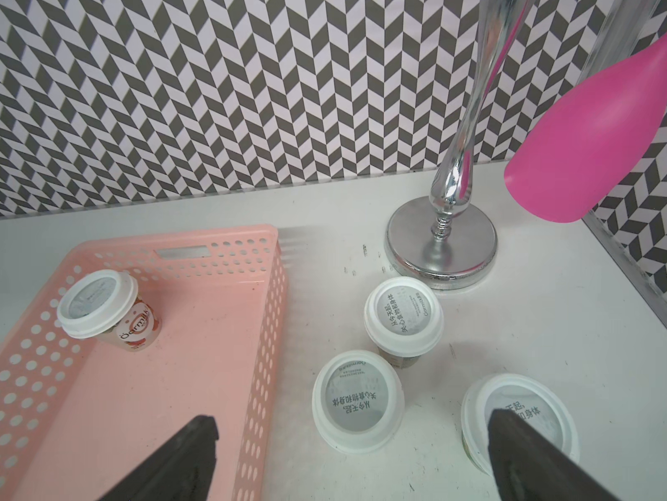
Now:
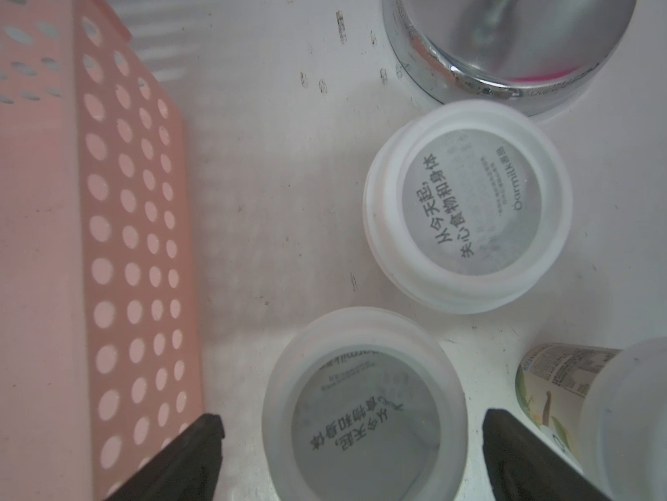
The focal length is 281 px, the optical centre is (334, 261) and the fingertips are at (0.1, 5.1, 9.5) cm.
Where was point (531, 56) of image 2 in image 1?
[462, 263]
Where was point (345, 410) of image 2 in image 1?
[349, 393]
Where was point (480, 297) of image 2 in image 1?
[408, 346]
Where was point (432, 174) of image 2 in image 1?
[390, 301]
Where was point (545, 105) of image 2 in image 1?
[466, 284]
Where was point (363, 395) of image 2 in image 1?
[358, 389]
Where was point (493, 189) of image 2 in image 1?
[414, 307]
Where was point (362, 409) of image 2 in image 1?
[357, 396]
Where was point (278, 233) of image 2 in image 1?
[324, 337]
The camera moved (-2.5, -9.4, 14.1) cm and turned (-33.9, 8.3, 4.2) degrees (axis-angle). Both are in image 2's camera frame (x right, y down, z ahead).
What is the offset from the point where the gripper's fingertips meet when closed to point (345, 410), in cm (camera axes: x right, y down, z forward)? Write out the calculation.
Same point in image 1: (349, 393)
Lens distortion: small
With the camera's turn undone = (349, 393) rotated by (33.9, -8.3, -4.2) degrees = (310, 218)
Parallax in y = 218 - 410 = -192 px
Pixels from centre = 218 - 261 = -43 px
Depth = (focal length × move down - pixels from centre × move ahead) / parallax = (281 × (-9.4) - (-43) × 14.1) / (-192) = (-2641.4 - (-606.3)) / (-192) = -2035.1 / (-192) = 10.6 cm
Right of the camera ≈ 0.4 cm
Down from the camera ≈ 5.2 cm
From the fingertips = (right, down, depth) - fingertips = (0.4, 5.2, 10.6) - (0.1, 5.1, 9.5) = (0.3, 0.1, 1.1) cm
If I closed now, would that point be between the fingertips? maybe
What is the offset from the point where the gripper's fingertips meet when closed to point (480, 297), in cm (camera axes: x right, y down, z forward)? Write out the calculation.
Same point in image 1: (408, 346)
Lens distortion: small, but non-square pixels can throw off triangulation
Estimated depth ≈ 10.0 cm
Right of the camera = (x - centre x) × depth / focal length = (480 - 334) × 10.0 / 281 = 5.2 cm
Down from the camera = (y - centre y) × depth / focal length = (297 - 261) × 10.0 / 281 = 1.3 cm
From the fingertips = (right, down, depth) - fingertips = (5.2, 1.3, 10.0) - (0.1, 5.1, 9.5) = (5.1, -3.8, 0.5) cm
If I closed now, would that point be between the fingertips? no
